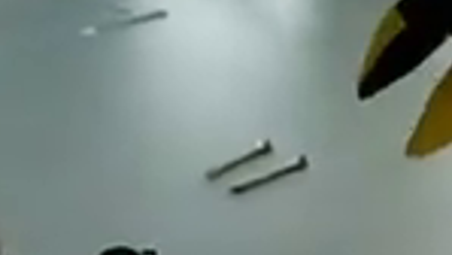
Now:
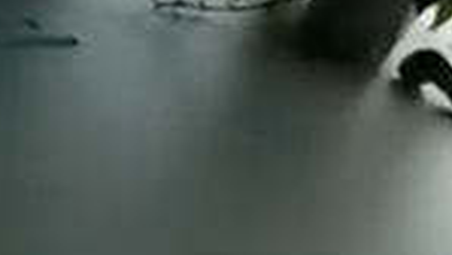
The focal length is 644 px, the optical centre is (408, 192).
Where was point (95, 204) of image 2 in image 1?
[218, 107]
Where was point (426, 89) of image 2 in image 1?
out of view
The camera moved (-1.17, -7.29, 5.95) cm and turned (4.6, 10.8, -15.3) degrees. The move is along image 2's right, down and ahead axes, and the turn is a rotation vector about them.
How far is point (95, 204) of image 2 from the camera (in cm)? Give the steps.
Match in image 1: (218, 107)
Lens distortion: too large to triangulate
Estimated depth ≈ 32.5 cm
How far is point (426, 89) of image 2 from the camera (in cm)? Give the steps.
Match in image 1: out of view, so can't triangulate
Estimated depth ≈ 87.2 cm
